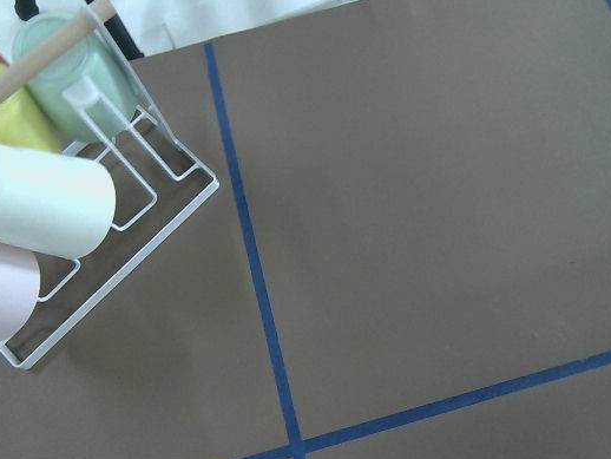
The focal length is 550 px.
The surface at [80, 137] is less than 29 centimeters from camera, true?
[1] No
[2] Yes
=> 1
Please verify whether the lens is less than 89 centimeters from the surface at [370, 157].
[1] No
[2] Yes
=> 2
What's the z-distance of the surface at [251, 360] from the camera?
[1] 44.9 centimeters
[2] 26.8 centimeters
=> 1
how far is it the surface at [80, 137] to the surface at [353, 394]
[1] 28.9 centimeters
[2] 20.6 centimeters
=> 1
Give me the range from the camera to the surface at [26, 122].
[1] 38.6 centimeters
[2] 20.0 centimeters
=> 1
